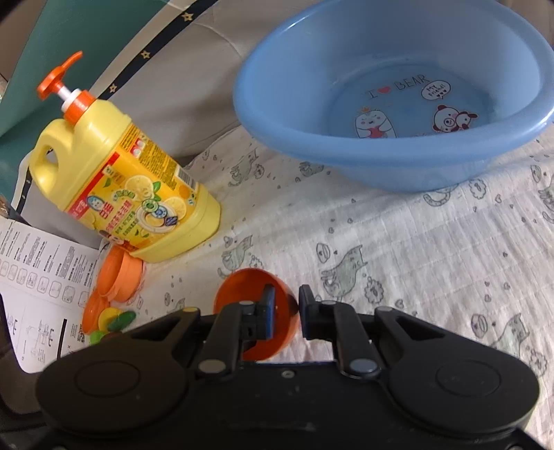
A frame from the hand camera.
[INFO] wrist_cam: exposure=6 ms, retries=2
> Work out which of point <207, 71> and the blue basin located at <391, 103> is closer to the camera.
The blue basin located at <391, 103>
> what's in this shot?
A black gripper is at an orange cup on a white patterned cloth, with a big blue basin, a yellow pump bottle and more orange items around it.
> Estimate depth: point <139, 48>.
24.6 cm
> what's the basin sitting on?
a white patterned cloth
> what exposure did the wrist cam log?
The logged exposure is 6 ms.
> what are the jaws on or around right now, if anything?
The jaws are at the rim of an orange cup.
